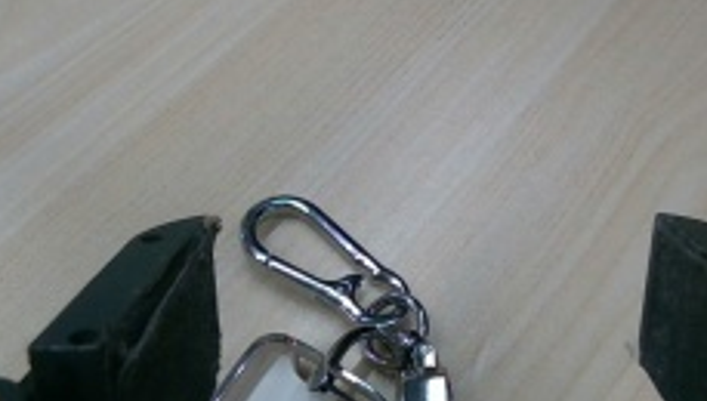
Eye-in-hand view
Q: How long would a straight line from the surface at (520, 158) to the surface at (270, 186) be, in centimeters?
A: about 6.6 cm
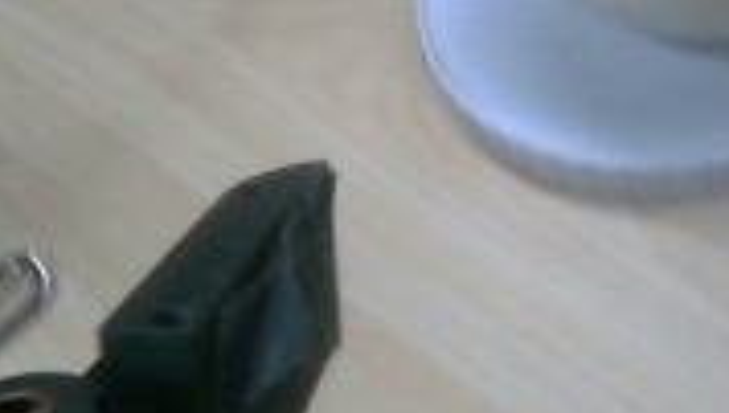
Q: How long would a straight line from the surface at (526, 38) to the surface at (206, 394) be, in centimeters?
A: about 19.8 cm
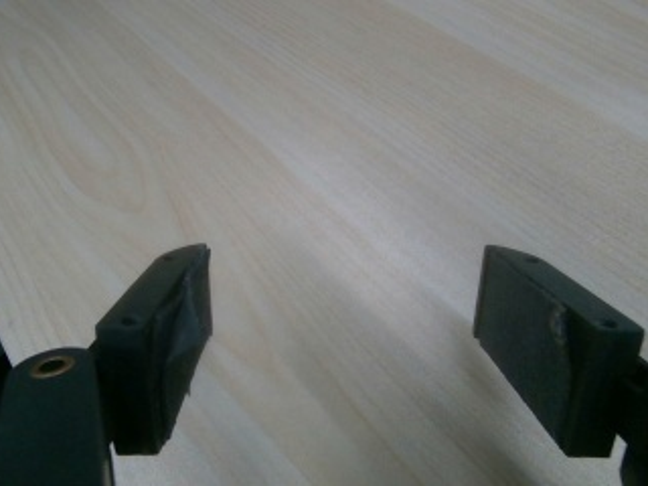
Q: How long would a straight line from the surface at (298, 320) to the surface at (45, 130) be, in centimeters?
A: about 14.0 cm
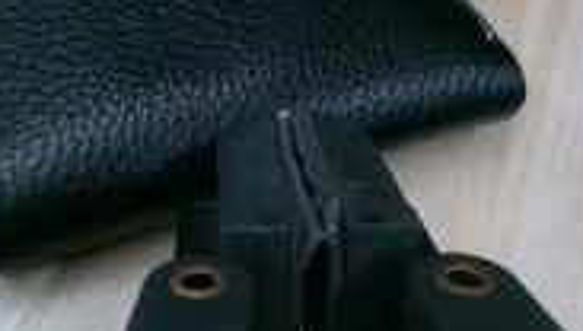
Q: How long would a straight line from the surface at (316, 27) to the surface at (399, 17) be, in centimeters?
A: about 1.5 cm
